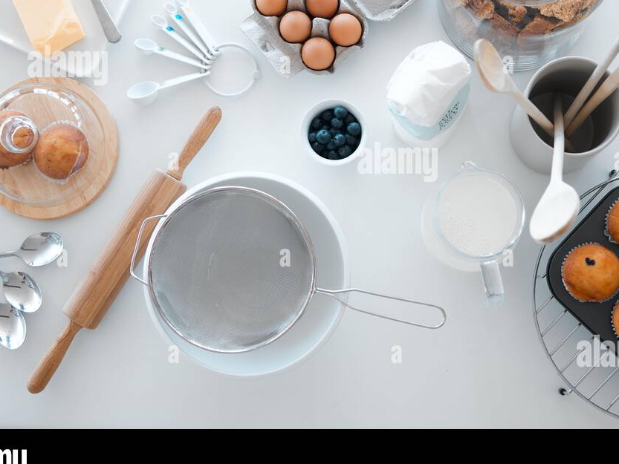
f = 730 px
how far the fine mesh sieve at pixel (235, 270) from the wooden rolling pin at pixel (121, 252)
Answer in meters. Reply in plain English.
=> Roughly 0.147 m in a straight line.
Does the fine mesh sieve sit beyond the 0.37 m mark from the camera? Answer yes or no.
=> yes
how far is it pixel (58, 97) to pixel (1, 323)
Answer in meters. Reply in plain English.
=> My estimate is 0.289 m.
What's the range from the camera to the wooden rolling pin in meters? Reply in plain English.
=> That's 0.880 m.
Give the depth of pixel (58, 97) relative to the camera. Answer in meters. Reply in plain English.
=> Roughly 0.912 m from the viewpoint.
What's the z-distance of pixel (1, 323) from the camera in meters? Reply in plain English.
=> Looks like 0.901 m.
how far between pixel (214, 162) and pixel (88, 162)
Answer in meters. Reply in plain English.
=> About 0.156 m.
